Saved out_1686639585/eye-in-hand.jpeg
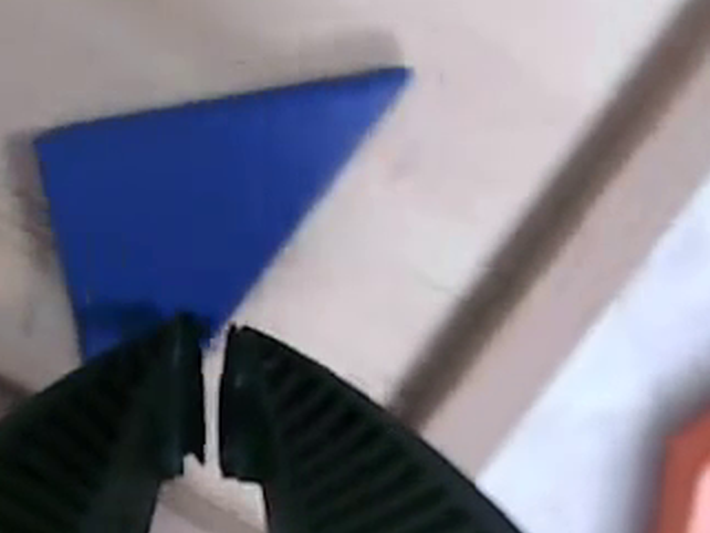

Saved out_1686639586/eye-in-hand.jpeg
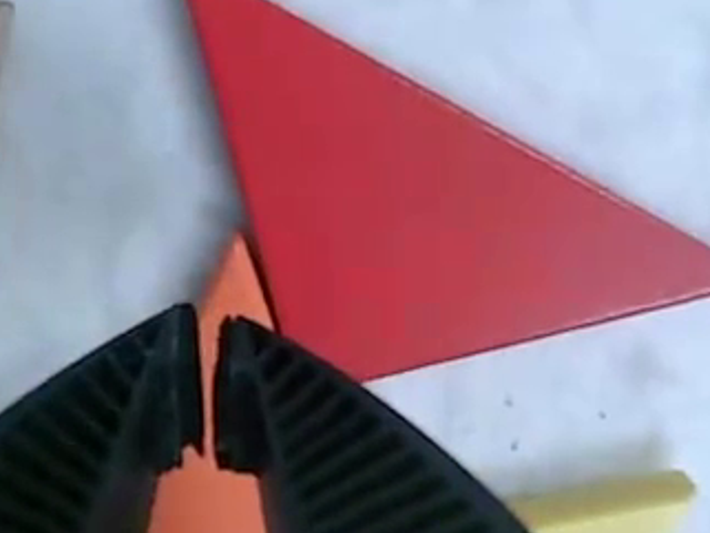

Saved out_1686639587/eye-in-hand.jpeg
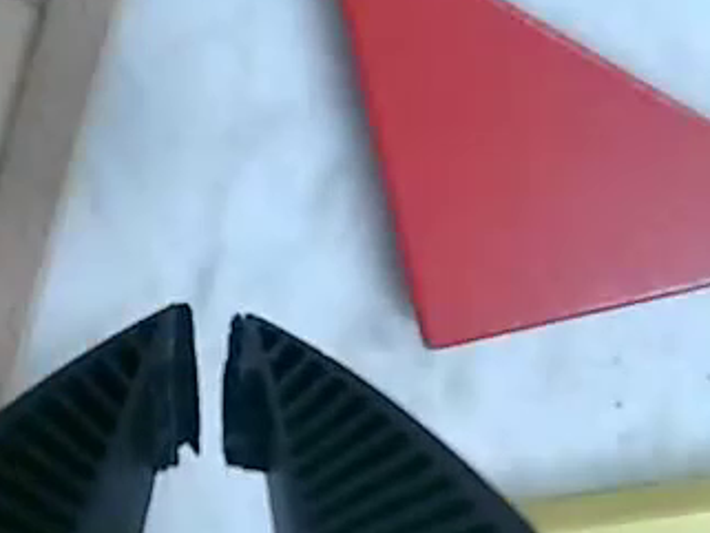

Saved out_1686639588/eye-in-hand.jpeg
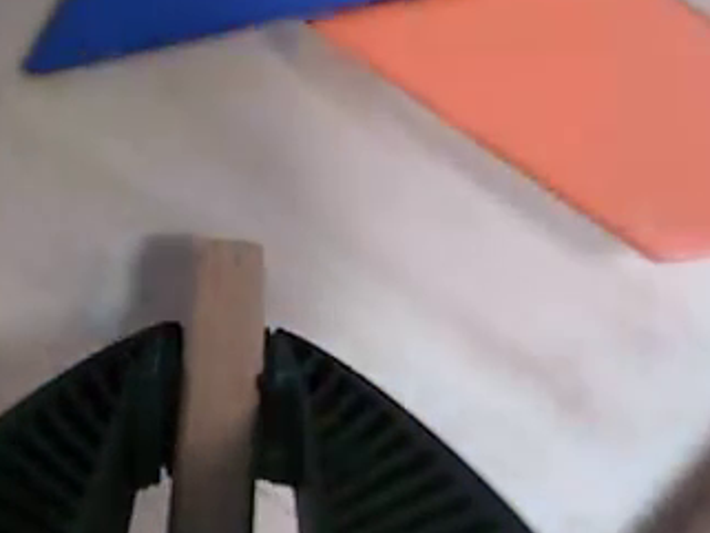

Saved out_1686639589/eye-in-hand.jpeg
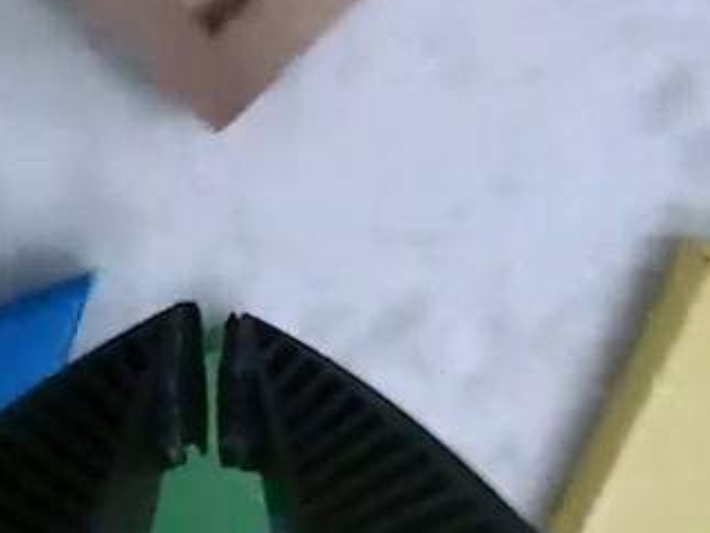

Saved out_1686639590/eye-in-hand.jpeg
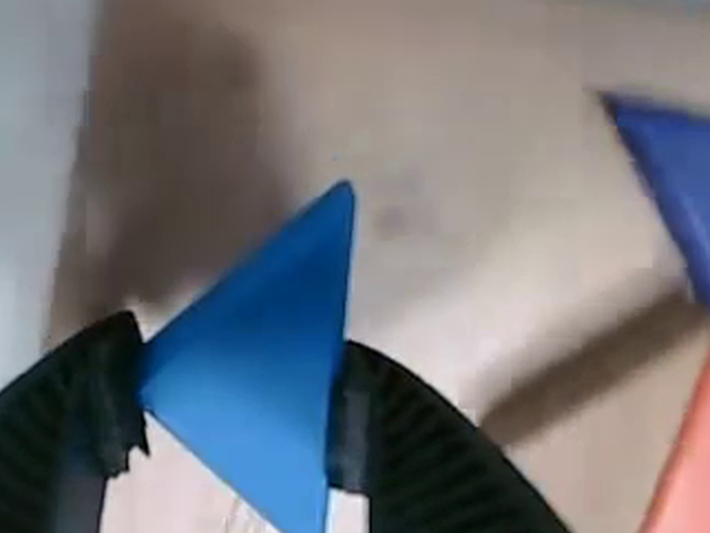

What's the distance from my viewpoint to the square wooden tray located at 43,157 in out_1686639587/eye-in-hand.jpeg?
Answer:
144 mm from the camera.
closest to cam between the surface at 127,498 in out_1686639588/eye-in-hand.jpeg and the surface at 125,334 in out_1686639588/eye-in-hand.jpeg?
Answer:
Looks like the surface at 127,498 in out_1686639588/eye-in-hand.jpeg.
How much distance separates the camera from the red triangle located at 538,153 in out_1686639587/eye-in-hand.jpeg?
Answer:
Roughly 144 mm.
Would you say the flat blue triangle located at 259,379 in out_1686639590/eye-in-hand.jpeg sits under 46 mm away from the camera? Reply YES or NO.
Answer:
NO
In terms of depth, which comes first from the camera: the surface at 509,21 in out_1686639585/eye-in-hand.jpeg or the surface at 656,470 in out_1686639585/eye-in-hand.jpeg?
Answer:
It's the surface at 509,21 in out_1686639585/eye-in-hand.jpeg.
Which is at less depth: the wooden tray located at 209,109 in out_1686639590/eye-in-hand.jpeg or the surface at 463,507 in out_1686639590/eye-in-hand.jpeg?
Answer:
That's the surface at 463,507 in out_1686639590/eye-in-hand.jpeg.
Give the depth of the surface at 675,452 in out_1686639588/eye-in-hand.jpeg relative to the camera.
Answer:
I'd estimate 133 mm.
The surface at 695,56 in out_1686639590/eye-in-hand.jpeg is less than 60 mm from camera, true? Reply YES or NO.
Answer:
NO
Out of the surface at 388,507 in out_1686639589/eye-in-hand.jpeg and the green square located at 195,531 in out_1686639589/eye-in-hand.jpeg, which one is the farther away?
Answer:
The green square located at 195,531 in out_1686639589/eye-in-hand.jpeg, it's more distant.
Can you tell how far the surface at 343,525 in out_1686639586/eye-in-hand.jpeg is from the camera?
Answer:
Close to 94 mm.
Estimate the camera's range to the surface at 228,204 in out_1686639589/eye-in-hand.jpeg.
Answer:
Approximately 147 mm.
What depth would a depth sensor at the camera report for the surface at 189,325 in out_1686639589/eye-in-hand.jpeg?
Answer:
That's 127 mm.
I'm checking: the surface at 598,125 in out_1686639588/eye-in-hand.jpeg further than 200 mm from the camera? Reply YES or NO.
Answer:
NO
